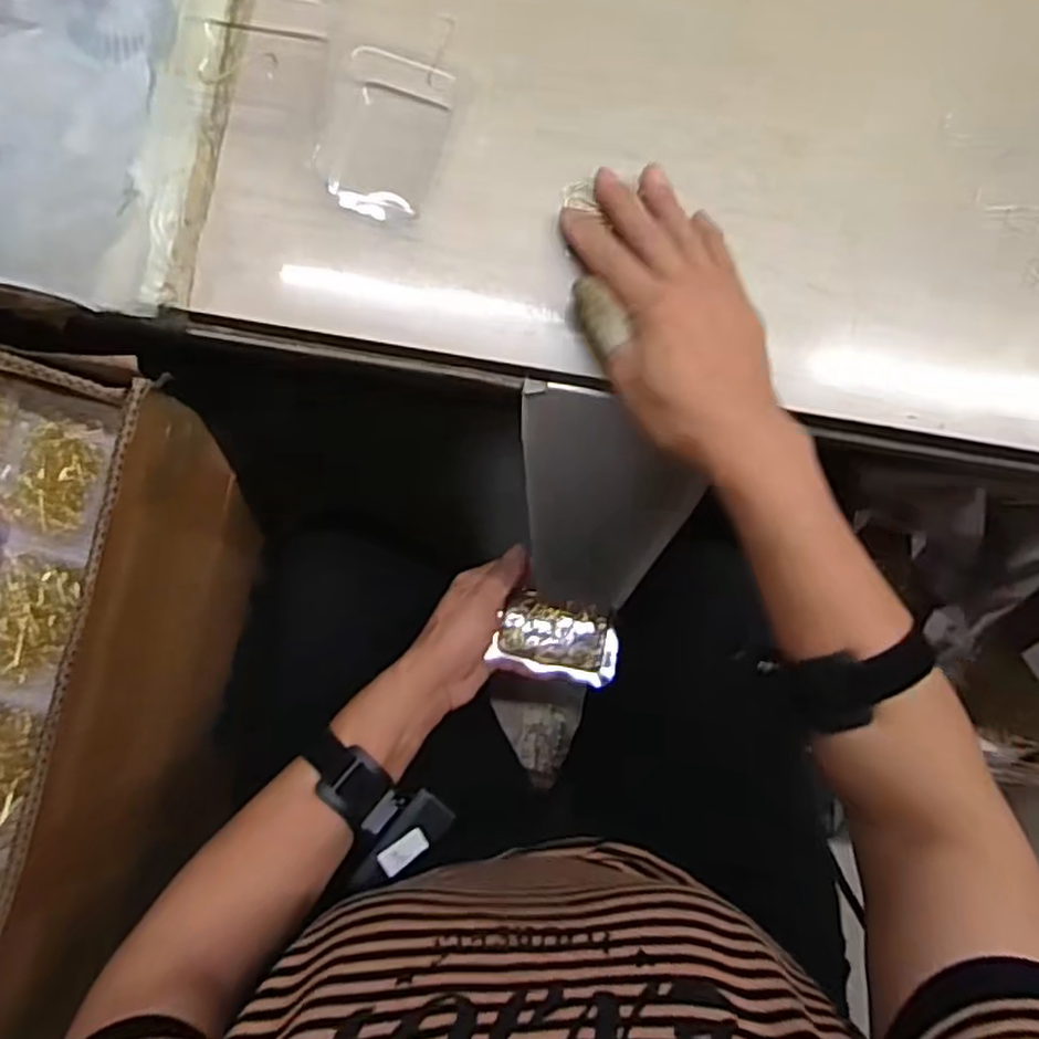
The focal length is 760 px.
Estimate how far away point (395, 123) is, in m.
0.392
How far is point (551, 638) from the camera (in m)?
0.524
